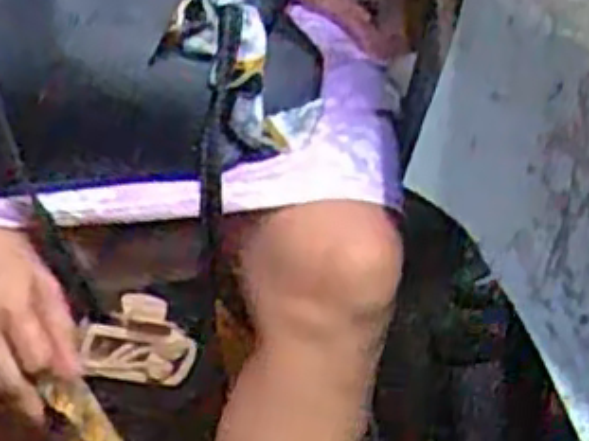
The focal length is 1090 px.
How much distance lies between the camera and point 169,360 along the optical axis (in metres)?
0.84

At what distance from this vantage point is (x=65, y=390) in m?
0.73

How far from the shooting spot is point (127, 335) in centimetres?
82.8

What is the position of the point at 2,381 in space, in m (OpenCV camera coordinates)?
(-0.176, 0.098, 0.702)

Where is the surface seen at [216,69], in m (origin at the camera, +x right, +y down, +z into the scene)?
(-0.061, -0.122, 0.879)

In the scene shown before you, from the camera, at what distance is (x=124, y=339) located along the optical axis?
82.7 cm

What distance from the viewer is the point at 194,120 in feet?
3.00

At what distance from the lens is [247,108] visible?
35.58 inches

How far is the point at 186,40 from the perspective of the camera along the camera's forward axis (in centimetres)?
86.6

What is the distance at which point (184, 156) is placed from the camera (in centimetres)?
93.2

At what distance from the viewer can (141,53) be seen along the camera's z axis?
87.7 centimetres
